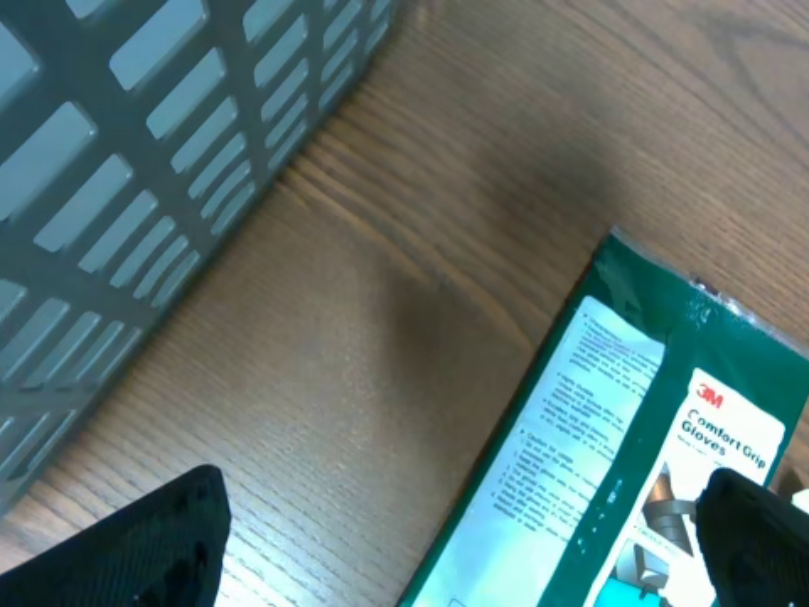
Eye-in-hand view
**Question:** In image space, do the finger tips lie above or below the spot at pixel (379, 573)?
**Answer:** In the shot, the finger tips are above the spot at pixel (379, 573).

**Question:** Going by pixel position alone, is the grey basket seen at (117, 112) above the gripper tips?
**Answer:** Yes.

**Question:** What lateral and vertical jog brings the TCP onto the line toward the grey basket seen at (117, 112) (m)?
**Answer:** That's 0.073 m left and 0.058 m up.

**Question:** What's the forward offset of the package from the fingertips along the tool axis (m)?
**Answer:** Still 0.162 m.

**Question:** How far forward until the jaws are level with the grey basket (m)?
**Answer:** Still 0.052 m.

